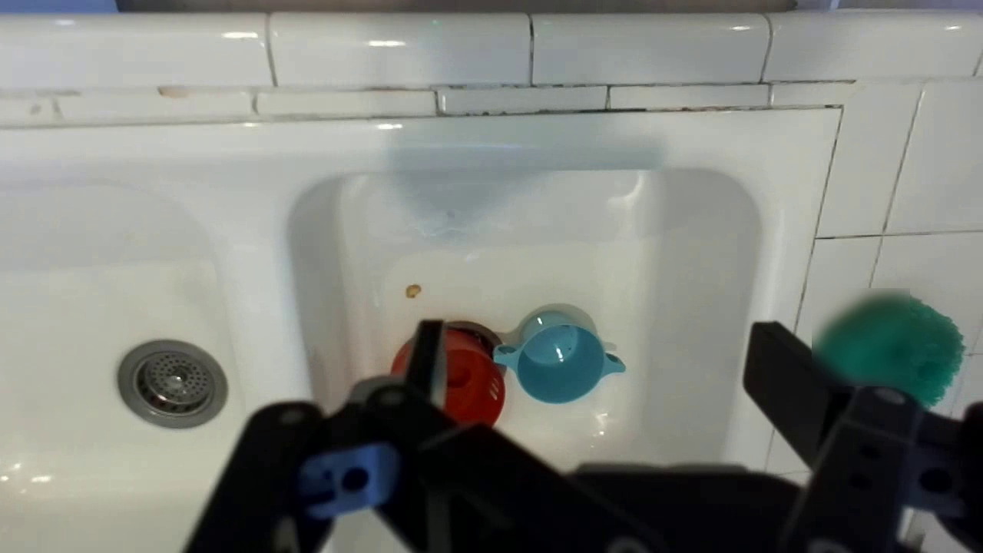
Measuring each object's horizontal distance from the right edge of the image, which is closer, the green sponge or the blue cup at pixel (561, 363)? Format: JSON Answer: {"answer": "the green sponge"}
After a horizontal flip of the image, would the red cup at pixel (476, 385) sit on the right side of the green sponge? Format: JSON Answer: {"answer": "yes"}
